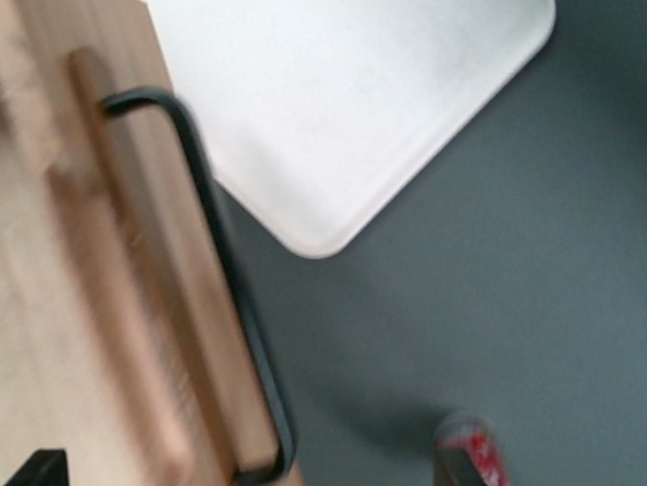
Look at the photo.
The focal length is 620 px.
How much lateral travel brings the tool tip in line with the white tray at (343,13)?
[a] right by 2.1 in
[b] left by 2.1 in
[a] right by 2.1 in
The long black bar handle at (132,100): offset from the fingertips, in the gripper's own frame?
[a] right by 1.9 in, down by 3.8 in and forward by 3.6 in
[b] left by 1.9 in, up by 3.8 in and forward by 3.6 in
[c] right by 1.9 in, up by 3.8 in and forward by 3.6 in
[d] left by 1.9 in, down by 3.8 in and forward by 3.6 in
[b] left by 1.9 in, up by 3.8 in and forward by 3.6 in
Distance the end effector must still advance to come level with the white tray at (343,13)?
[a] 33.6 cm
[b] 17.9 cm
[a] 33.6 cm
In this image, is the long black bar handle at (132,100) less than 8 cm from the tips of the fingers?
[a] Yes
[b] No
[b] No
